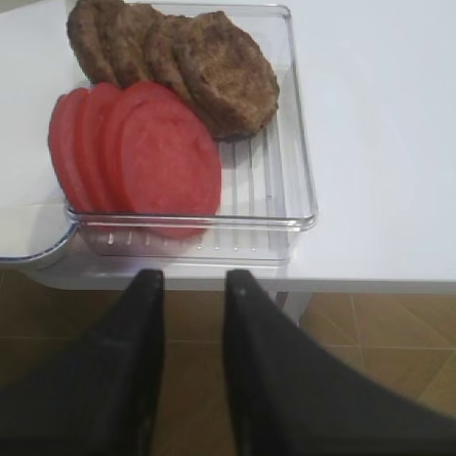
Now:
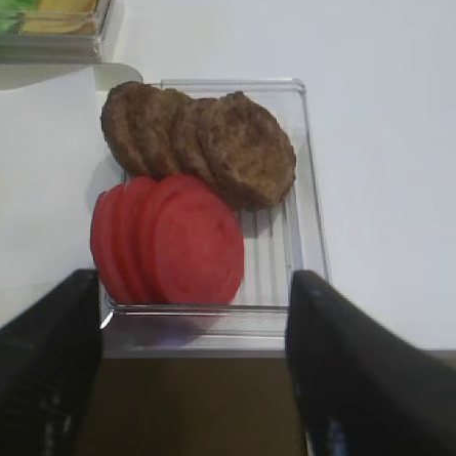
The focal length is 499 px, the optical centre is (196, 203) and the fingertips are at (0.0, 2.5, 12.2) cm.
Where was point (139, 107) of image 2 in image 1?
[110, 18]
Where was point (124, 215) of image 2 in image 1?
[87, 119]
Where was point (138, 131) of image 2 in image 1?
[109, 42]
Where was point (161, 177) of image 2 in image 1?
[130, 84]
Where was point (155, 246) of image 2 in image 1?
[121, 154]
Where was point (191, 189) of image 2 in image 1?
[164, 100]
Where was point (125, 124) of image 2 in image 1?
[94, 31]
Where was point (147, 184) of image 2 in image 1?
[114, 92]
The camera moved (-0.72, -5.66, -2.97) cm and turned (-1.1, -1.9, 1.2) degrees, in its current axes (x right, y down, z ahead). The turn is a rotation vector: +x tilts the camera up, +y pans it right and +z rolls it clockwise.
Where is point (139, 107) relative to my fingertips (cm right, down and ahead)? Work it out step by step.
Same point in image 1: (110, 18)
Lens distortion: small
Corrected for the turn = (110, 18) rotated by (1.1, 1.9, -1.2) degrees = (122, 10)
Shift in y = 10 − 107 = -97 px
Pixels from centre = 10 − 203 = -193 px
Depth = (focal length × move down − pixels from centre × move ahead) / shift = (499 × (-5.66) − (-193) × (-2.97)) / (-97) = (-2824.34 − 573.21) / (-97) = -3397.55 / (-97) = 35.0 cm
Right of the camera = (x − centre x) × depth / focal length = (139 − 196) × 35.0 / 499 = -4.0 cm
Down from the camera = (y − centre y) × depth / focal length = (107 − 203) × 35.0 / 499 = -6.7 cm
From the fingertips = (right, down, depth) − fingertips = (-4.0, -6.7, 35.0) − (0.0, 2.5, 12.2) = (-4.0, -9.2, 22.8) cm
Between the fingers? no
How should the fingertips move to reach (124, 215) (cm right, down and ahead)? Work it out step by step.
Same point in image 1: (87, 119)
Lens distortion: small
Corrected for the turn = (87, 119) rotated by (1.1, 1.9, -1.2) degrees = (102, 112)
Shift in y = 112 − 215 = -103 px
Pixels from centre = 112 − 203 = -91 px
Depth = (focal length × move down − pixels from centre × move ahead) / shift = (499 × (-5.66) − (-91) × (-2.97)) / (-103) = (-2824.34 − 270.27) / (-103) = -3094.61 / (-103) = 30.0 cm
Right of the camera = (x − centre x) × depth / focal length = (124 − 196) × 30.0 / 499 = -4.3 cm
Down from the camera = (y − centre y) × depth / focal length = (215 − 203) × 30.0 / 499 = 0.7 cm
From the fingertips = (right, down, depth) − fingertips = (-4.3, 0.7, 30.0) − (0.0, 2.5, 12.2) = (-4.3, -1.8, 17.8) cm
Between the fingers? no
